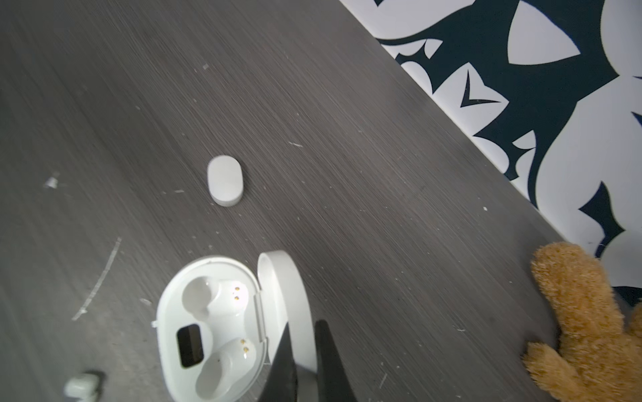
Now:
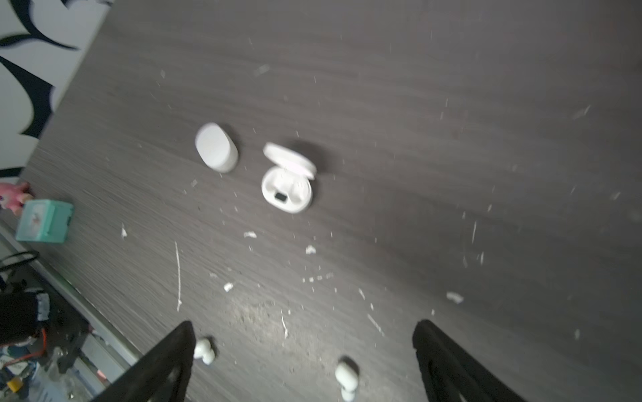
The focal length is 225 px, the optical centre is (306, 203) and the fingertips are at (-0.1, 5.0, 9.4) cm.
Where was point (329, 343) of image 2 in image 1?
out of view
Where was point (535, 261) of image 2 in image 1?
out of view
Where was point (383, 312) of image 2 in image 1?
out of view
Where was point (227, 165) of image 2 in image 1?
[227, 203]
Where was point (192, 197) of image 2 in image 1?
[169, 203]
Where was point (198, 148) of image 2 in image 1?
[209, 171]
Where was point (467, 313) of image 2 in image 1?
out of view
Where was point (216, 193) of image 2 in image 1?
[197, 218]
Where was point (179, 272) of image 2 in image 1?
[104, 275]
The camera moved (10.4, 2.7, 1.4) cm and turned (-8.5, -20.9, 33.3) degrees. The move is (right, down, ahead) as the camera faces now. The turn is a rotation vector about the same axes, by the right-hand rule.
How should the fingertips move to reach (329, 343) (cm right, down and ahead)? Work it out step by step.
Same point in image 1: out of view, so can't triangulate
Estimated depth ≈ 21.7 cm
Right of the camera ≈ 2.3 cm
Down from the camera ≈ 12.6 cm
Offset = (right, down, depth) − fingertips = (2.3, 12.6, 21.7) − (-0.1, 5.0, 9.4) = (2.4, 7.6, 12.3) cm
Between the fingers? no
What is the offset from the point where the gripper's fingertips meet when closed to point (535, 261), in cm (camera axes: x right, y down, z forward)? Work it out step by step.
Same point in image 1: out of view, so can't triangulate
Estimated depth ≈ 18.6 cm
Right of the camera ≈ 19.0 cm
Down from the camera ≈ 4.5 cm
Offset = (right, down, depth) − fingertips = (19.0, 4.5, 18.6) − (-0.1, 5.0, 9.4) = (19.1, -0.5, 9.2) cm
Between the fingers? no
